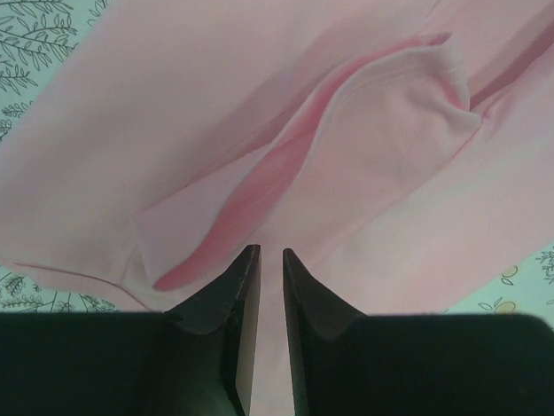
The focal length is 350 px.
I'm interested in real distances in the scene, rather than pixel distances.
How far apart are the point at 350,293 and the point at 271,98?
12.1 centimetres

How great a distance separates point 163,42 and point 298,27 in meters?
0.058

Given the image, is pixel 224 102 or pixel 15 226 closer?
pixel 224 102

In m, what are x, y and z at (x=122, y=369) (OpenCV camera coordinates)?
(-0.014, 0.014, 0.030)

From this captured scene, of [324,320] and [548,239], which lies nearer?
[324,320]

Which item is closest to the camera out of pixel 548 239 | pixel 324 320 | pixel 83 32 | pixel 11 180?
pixel 324 320

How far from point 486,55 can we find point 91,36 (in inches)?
6.80

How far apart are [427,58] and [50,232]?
0.676 feet

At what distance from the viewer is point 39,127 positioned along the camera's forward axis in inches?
6.41

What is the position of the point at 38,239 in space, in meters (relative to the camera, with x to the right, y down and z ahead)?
(-0.132, 0.017, 0.188)

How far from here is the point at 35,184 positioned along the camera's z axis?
0.175 m

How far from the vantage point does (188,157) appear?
171 mm

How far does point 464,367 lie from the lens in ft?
0.101

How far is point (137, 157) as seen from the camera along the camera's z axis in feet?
0.558

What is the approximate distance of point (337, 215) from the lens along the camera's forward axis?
178 mm

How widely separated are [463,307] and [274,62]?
182mm

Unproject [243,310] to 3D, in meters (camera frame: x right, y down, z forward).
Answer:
(-0.008, 0.025, 0.084)

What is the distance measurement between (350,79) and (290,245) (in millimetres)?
86

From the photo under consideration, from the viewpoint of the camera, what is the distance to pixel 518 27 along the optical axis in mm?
150

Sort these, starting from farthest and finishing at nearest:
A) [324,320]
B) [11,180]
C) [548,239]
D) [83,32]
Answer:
[548,239]
[11,180]
[83,32]
[324,320]

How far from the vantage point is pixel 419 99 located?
154mm

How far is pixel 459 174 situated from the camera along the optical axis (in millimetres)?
176

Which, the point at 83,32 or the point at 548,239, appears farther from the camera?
the point at 548,239
